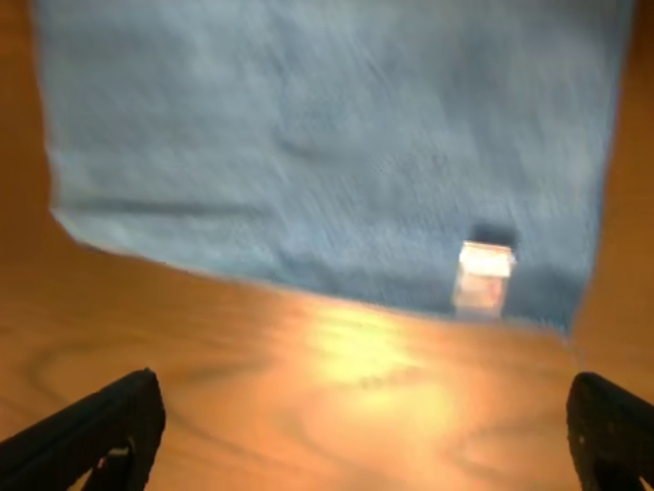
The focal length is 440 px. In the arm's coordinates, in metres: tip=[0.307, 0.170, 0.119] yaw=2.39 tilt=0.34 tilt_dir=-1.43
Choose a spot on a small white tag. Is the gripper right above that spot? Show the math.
Small white tag: pixel (488, 261)
Where the gripper would land: (430, 259)
Offset right in the picture ≈ 0.028 m
Offset up in the picture ≈ 0.001 m
Picture right, in the arm's axes = (cos(yaw), sin(yaw)) = (cos(2.39), sin(2.39)) = (-0.731, 0.683)
Picture up, in the arm's axes = (-sin(yaw), cos(yaw)) = (-0.683, -0.731)
Move = offset right · picture right + offset up · picture up = 0.028 · (-0.731, 0.683) + 0.001 · (-0.683, -0.731) = (-0.021, 0.018) m
Goal = tip + move = (0.307, 0.170) + (-0.021, 0.018) = (0.286, 0.188) m
Distance to move = √((-0.021)² + 0.018²) = 0.028 m
Lined up (within 0.02 m)? 0.028 ≥ 0.02, so no
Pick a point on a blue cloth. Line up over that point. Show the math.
Blue cloth: pixel (297, 138)
Where the gripper would land: (430, 259)
Offset right in the picture ≈ -0.067 m
Offset up in the picture ≈ 0.057 m
Picture right, in the arm's axes = (cos(yaw), sin(yaw)) = (cos(2.39), sin(2.39)) = (-0.731, 0.683)
Picture up, in the arm's axes = (-sin(yaw), cos(yaw)) = (-0.683, -0.731)
Move = offset right · picture right + offset up · picture up = -0.067 · (-0.731, 0.683) + 0.057 · (-0.683, -0.731) = (0.010, -0.087) m
Goal = tip + move = (0.307, 0.170) + (0.010, -0.087) = (0.317, 0.083) m
Distance to move = √(0.010² + (-0.087)²) = 0.088 m
Already lined up (within 0.02 m)? 0.088 ≥ 0.02, so no
